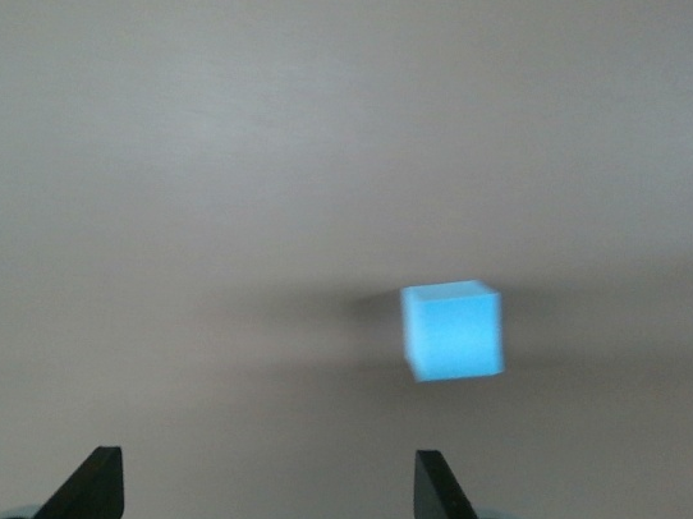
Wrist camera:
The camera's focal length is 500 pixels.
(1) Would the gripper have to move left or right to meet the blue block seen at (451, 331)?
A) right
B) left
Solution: A
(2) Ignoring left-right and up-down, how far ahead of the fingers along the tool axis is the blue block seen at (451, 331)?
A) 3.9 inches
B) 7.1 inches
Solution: B
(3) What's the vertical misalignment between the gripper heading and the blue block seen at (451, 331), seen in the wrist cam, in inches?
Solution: 0.2 inches up
